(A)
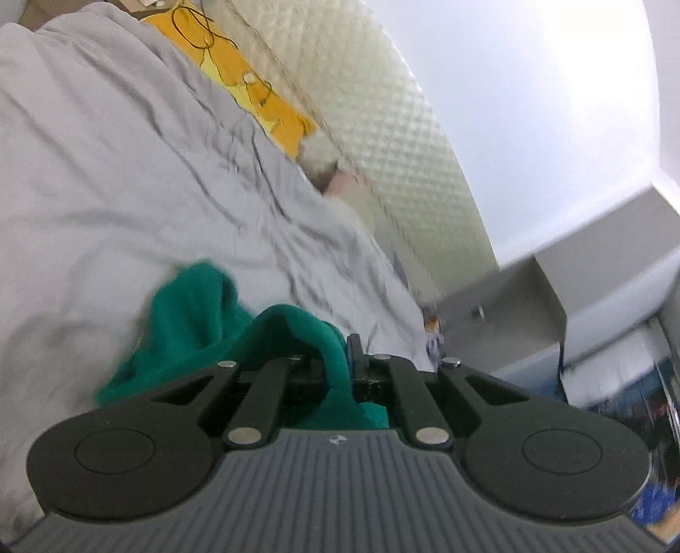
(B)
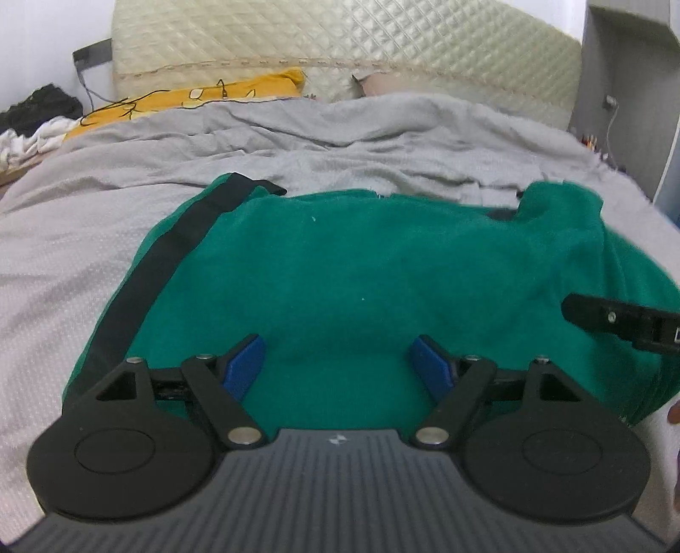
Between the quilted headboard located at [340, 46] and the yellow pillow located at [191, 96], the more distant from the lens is the quilted headboard.
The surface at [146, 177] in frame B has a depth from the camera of 430 mm.
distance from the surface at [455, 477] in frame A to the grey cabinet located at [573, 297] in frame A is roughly 1799 mm
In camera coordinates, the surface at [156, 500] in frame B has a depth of 36 mm.
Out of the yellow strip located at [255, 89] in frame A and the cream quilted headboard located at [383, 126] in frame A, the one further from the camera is the cream quilted headboard.
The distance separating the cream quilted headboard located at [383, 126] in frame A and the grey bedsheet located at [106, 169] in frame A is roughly 975 mm.
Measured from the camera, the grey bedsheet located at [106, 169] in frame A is 362 mm away.
